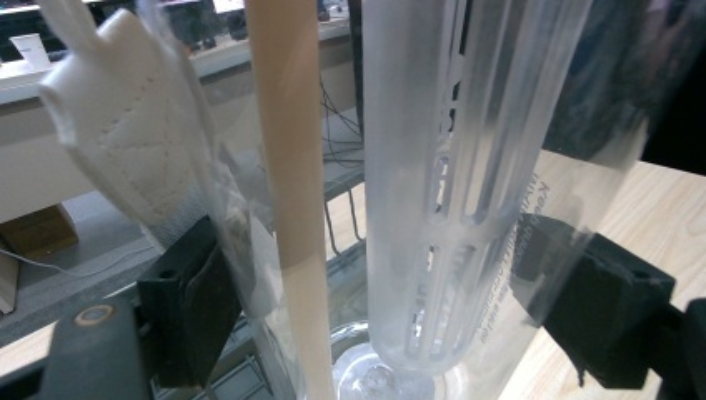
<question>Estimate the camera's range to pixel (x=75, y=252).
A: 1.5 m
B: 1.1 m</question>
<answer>A</answer>
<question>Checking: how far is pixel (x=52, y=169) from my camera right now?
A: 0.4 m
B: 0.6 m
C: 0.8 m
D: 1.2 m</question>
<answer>D</answer>
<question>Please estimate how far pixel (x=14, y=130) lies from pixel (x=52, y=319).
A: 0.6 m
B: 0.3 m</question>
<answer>A</answer>
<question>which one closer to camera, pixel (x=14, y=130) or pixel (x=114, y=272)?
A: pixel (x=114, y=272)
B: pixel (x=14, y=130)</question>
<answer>B</answer>
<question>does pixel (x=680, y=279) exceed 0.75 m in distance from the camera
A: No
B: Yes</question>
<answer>A</answer>
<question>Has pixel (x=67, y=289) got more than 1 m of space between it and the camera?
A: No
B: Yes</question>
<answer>B</answer>
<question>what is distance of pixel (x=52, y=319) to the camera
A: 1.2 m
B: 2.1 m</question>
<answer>A</answer>
